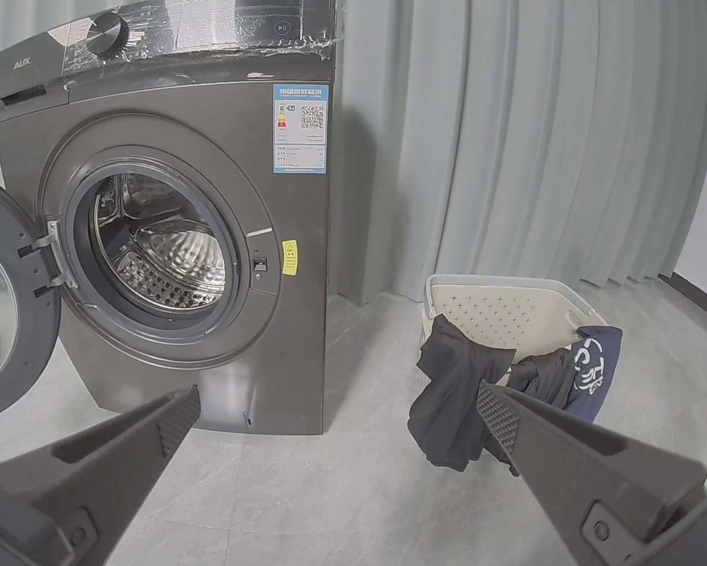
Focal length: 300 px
<question>Is the point at (96, 95) located more distant from the camera compared to the point at (400, 265)?
A) Yes B) No</question>
<answer>B</answer>
<question>Check: the point at (364, 34) nearer than 1000 mm to camera?
A) Yes B) No</question>
<answer>A</answer>
<question>What's the depth of the drum at (161, 249) in this frame?
A) 684 mm B) 162 mm C) 333 mm</question>
<answer>A</answer>
<question>what is distance of the point at (546, 382) to the camera
A) 243 mm B) 463 mm</question>
<answer>B</answer>
<question>How far do you reckon the drum at (161, 249) is from the point at (105, 405)?
A) 686 mm B) 443 mm</question>
<answer>B</answer>
<question>Estimate the distance between the camera and the point at (542, 73).
A) 768 mm B) 375 mm C) 183 mm</question>
<answer>A</answer>
<question>Which is more close to camera, the point at (105, 405) or the point at (104, 234)?
A) the point at (104, 234) B) the point at (105, 405)</question>
<answer>A</answer>
